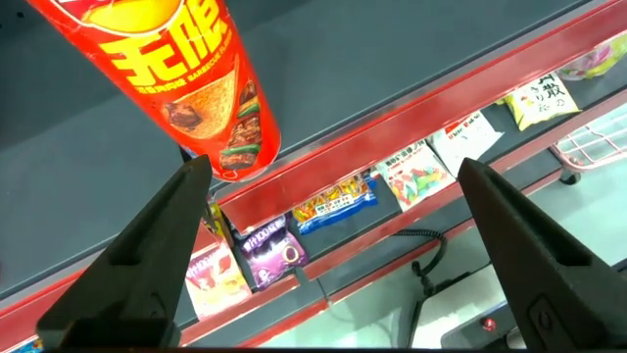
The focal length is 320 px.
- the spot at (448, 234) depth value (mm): 1025
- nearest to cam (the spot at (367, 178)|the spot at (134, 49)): spot at (134, 49)
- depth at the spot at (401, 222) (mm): 647
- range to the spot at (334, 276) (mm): 998
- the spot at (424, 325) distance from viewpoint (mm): 824
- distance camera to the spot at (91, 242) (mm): 240
